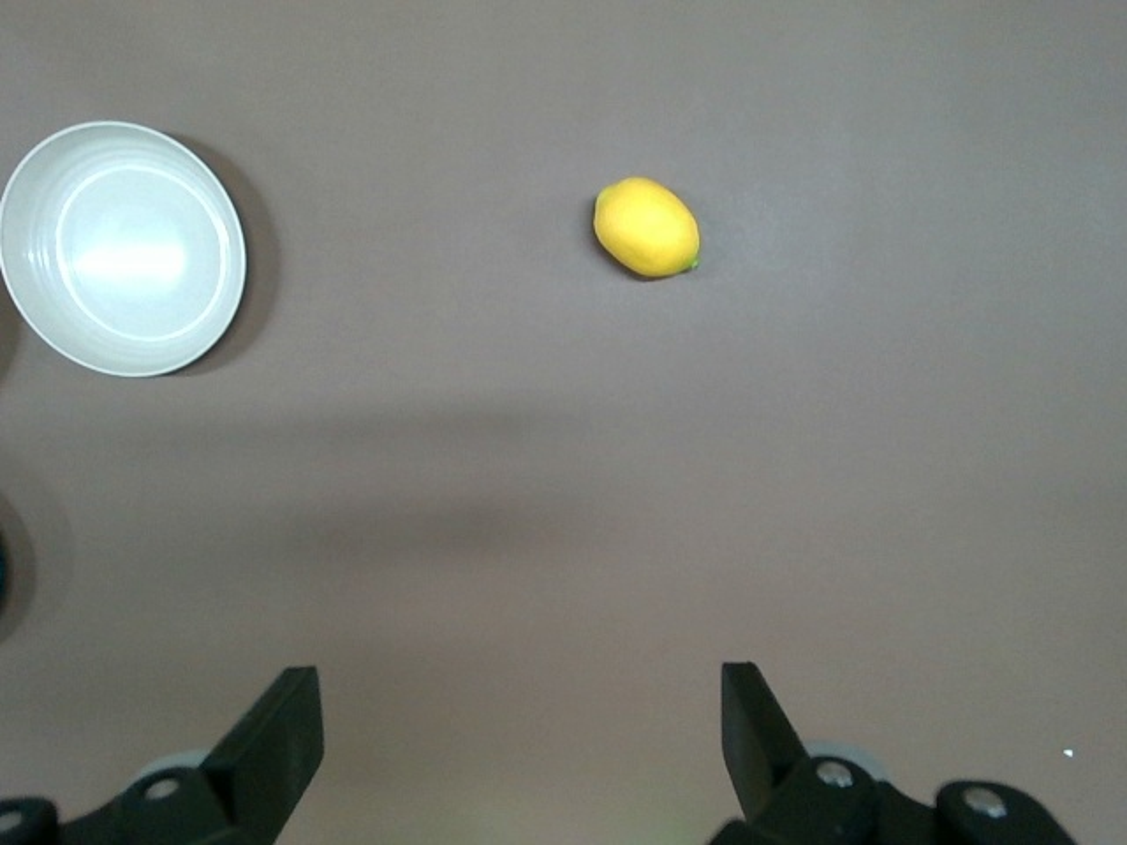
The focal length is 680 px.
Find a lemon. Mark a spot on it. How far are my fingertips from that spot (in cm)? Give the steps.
Where the fingertips would meet: at (523, 673), depth ≈ 16.4 cm
Lemon: at (647, 226), depth ≈ 51.0 cm
Forward = object depth − fingertip depth = 51.0 − 16.4 = 34.6 cm
Right of the fingertips ≈ 7.0 cm
Down from the fingertips ≈ -20.9 cm
Total distance = √(forward² + right² + down²) = √(34.6² + 7.0² + (-20.9)²) = 41.0 cm
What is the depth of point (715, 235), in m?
0.550
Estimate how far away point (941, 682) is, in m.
0.614
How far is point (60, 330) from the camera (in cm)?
55.9
